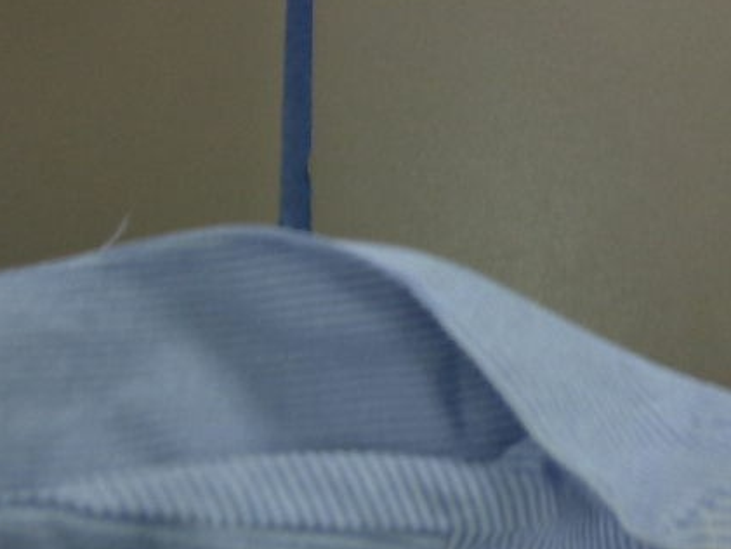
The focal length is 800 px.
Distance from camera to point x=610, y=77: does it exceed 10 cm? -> Yes
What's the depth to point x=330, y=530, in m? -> Approx. 0.181 m
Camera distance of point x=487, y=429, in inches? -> Approx. 7.7 in
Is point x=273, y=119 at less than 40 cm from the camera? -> Yes
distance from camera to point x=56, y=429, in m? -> Approx. 0.192 m
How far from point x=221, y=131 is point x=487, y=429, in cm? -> Approx. 13.3 cm
